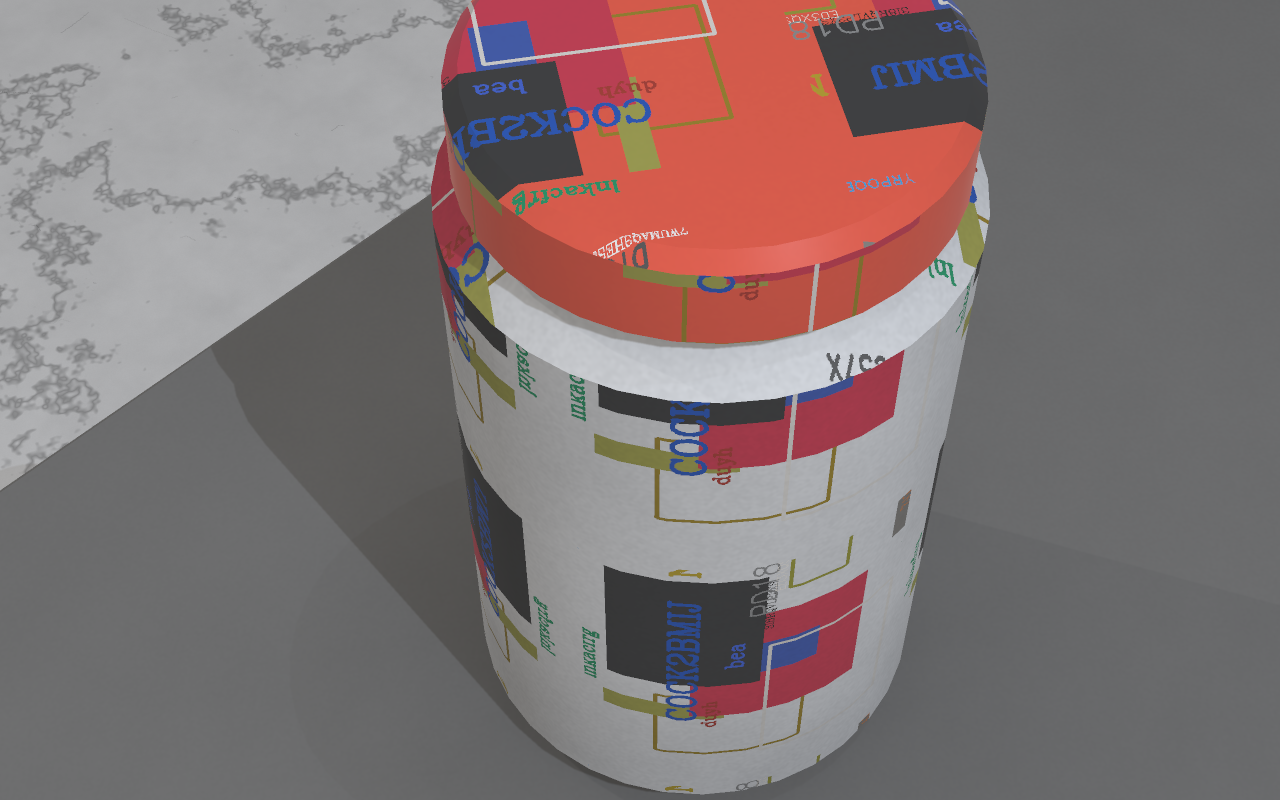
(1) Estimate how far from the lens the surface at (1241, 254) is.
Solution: Roughly 364 millimetres.
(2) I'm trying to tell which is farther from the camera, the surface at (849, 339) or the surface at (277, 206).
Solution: The surface at (277, 206) is more distant.
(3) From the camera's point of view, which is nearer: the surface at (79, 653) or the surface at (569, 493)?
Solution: Going with the surface at (569, 493).
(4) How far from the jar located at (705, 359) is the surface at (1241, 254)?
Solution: Somewhere around 186 millimetres.
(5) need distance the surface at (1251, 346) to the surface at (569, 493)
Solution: 167 millimetres
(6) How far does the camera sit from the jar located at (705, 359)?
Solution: About 213 millimetres from the camera.
